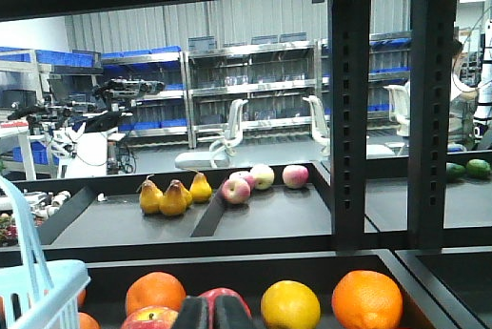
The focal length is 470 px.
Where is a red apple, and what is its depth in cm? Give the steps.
Pixel: (235, 191)
Opposite edges: (221, 190), (250, 190)
Span in the image = 250 - 221 = 29 px
Actual span ≈ 8.6 cm
Depth = focal length · actual span / span in the image = 470 · 8.6 / 29 = 139.4 cm
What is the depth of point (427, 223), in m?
0.781
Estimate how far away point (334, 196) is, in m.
0.788
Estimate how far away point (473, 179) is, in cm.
142.7
